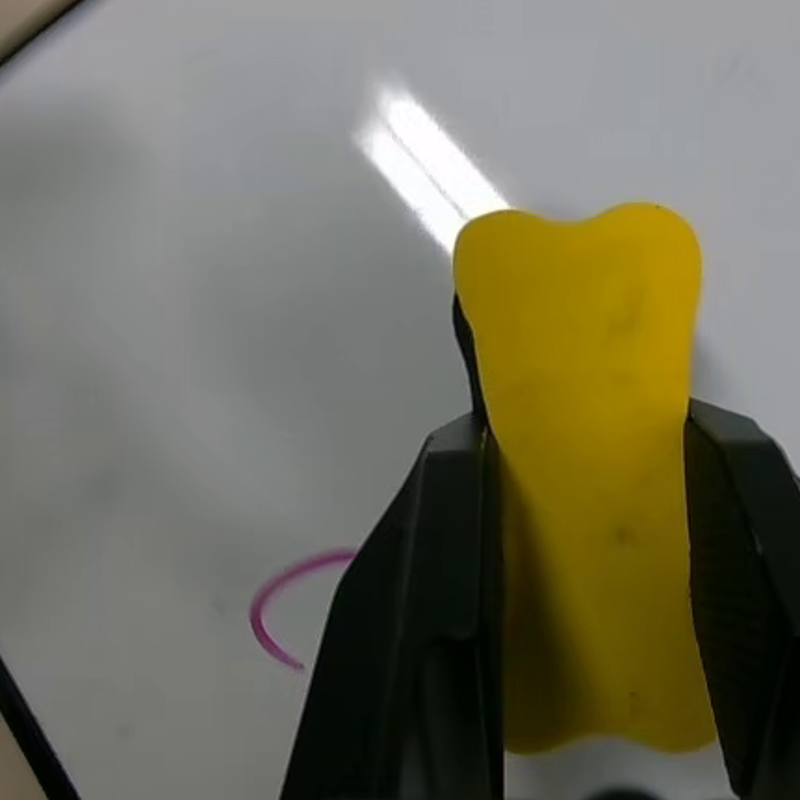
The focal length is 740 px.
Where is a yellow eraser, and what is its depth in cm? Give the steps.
Pixel: (587, 479)
Opposite edges: (576, 221), (592, 735)
Size in pixels = sqrt((592 - 576)^2 + (735 - 221)^2) = 514 px
True size: about 6.5 cm
Distance = focal length * true size / size in pixels = 740 * 6.5 / 514 = 9.4 cm
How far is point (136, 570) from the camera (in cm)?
13.2
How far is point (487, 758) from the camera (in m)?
0.07
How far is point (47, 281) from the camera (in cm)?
14.2
